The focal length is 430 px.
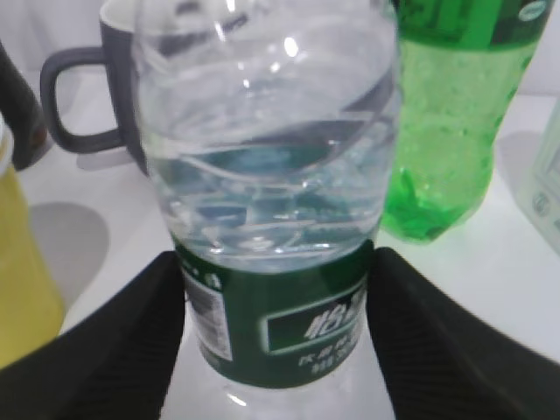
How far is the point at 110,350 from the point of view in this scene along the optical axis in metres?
0.074

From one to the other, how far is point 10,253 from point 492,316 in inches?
6.45

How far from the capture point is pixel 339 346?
0.118m

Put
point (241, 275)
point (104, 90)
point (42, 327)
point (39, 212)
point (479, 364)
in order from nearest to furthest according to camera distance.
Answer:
point (479, 364)
point (241, 275)
point (42, 327)
point (39, 212)
point (104, 90)

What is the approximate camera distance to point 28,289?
5.38 inches

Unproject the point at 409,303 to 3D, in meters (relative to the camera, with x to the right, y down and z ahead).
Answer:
(0.026, 0.023, 0.090)

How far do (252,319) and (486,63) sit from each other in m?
0.106

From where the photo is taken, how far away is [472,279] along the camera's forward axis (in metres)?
0.175

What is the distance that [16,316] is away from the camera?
134 millimetres

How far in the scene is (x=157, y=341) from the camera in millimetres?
98

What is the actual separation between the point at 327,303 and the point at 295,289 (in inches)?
0.45

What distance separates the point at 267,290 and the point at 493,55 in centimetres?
10.2

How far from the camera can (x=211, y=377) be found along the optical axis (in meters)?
0.145

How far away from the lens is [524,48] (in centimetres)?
13.4

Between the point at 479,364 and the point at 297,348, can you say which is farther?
the point at 297,348

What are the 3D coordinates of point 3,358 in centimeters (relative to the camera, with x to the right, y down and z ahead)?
(-8.7, 5.1, 13.5)

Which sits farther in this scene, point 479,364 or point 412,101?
point 412,101
